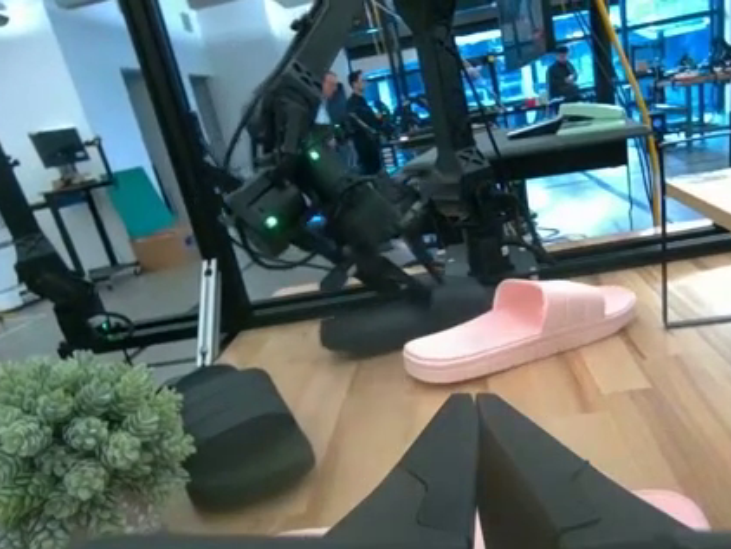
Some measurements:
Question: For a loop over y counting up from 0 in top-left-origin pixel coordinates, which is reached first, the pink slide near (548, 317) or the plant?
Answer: The pink slide

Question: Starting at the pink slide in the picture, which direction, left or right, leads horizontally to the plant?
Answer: Left

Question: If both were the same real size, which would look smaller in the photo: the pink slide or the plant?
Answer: The pink slide

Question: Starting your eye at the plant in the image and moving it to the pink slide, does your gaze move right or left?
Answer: Right

